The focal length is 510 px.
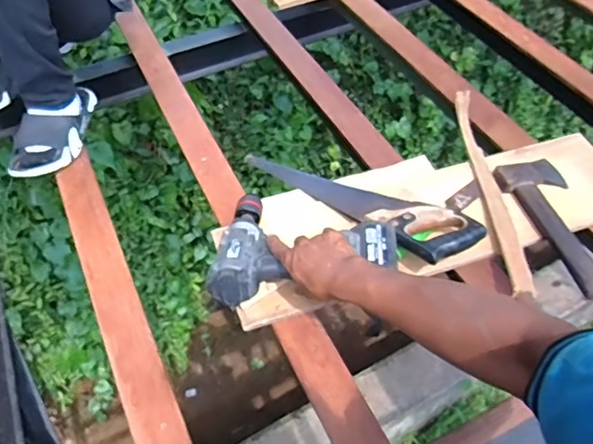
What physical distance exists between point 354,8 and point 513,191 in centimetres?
66.9

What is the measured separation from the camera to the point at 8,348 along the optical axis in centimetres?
90.7

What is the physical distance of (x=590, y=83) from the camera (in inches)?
40.53

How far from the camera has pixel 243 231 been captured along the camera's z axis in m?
0.74

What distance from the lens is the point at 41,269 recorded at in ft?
7.12

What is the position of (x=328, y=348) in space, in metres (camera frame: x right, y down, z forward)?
(0.045, 0.179, 0.718)

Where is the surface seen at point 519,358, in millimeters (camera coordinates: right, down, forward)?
(194, 119, 437)

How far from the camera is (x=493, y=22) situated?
120.6cm

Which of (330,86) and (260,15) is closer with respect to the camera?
(330,86)

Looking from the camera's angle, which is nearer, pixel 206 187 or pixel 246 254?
pixel 246 254

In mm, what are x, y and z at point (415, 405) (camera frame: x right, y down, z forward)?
(602, 924, 2550)

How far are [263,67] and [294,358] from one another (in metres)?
1.51

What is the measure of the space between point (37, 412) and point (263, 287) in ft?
1.71

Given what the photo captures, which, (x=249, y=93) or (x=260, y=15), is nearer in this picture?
(x=260, y=15)

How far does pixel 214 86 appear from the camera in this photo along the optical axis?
6.620ft

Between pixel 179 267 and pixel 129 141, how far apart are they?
765mm

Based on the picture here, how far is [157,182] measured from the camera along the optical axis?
2.12 m

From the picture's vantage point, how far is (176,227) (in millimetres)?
2436

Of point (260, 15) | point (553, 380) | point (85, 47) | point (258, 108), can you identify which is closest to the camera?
point (553, 380)

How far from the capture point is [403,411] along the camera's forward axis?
100.67 inches

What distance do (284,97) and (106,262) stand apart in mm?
1426

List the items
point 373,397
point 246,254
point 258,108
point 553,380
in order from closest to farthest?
point 553,380 < point 246,254 < point 258,108 < point 373,397

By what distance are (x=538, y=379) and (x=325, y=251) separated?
1.032 ft
